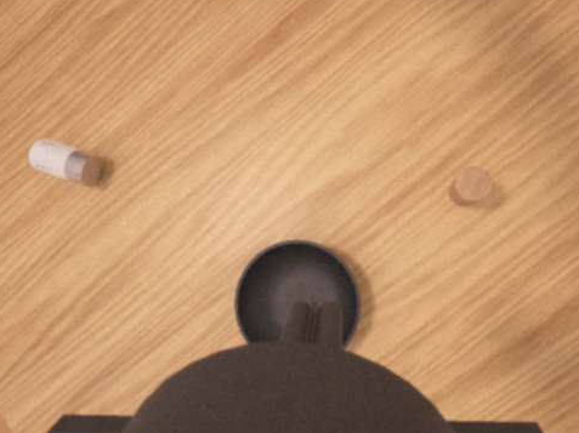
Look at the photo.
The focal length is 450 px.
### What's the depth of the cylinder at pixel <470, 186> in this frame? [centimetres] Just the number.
33.9

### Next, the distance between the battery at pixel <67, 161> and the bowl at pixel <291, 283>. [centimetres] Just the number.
24.4

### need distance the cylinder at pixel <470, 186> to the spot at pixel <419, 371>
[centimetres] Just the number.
17.0

